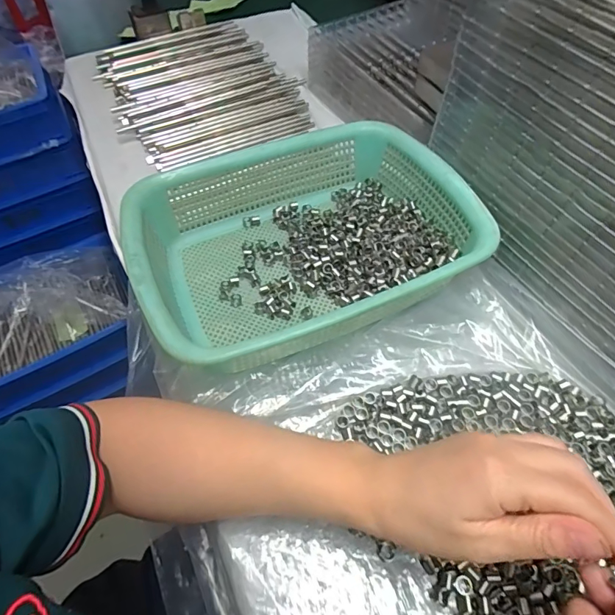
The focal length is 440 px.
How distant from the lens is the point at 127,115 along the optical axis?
21.99 inches

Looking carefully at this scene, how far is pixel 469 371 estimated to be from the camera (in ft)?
1.21

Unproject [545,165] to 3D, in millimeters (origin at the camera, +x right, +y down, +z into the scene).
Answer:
(179, -108, 319)

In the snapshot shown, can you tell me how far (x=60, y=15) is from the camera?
0.81 m

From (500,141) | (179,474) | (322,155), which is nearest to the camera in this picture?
(179,474)

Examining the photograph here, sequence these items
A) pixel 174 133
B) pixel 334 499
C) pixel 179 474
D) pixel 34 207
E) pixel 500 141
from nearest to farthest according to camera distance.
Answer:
pixel 334 499 < pixel 179 474 < pixel 500 141 < pixel 174 133 < pixel 34 207

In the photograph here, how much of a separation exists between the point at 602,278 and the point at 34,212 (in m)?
1.16

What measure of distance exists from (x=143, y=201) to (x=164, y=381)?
167mm

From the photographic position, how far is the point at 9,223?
1.04 metres

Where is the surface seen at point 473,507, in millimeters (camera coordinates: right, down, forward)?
(82, 98, 223)

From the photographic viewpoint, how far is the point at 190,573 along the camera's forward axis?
1.128 feet

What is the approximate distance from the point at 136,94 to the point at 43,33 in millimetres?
1418

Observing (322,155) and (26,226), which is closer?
(322,155)

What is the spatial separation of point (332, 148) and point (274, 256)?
0.447 ft

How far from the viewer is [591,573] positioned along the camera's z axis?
0.21m

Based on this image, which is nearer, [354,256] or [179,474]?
[179,474]

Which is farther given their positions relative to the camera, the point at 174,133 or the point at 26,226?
the point at 26,226

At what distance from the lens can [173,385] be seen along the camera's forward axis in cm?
36.7

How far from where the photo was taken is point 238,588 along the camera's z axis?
0.29 m

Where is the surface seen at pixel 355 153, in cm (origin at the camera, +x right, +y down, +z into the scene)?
(5.4, -17.3, 47.3)

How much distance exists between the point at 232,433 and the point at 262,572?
0.298 ft

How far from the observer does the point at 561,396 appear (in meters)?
0.35

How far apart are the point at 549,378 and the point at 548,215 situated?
13.2 centimetres
